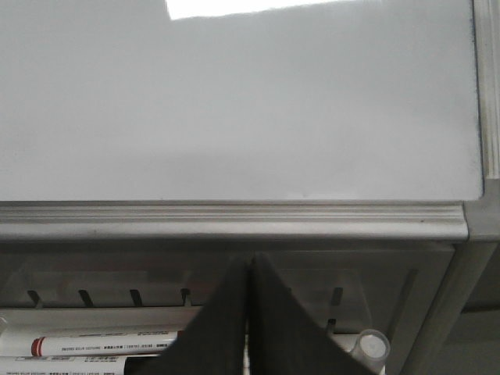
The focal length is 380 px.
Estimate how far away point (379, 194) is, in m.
0.20
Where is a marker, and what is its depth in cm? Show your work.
Pixel: (141, 341)
Opposite edges: (106, 332), (107, 354)
Size in pixels = √((107 − 106)² + (354 − 332)²) = 22 px
Actual size ≈ 1.8 cm
Depth = focal length × actual size ÷ size in pixels = 380 × 1.8 ÷ 22 = 31.1 cm
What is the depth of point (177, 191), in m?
0.20
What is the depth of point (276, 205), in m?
0.20
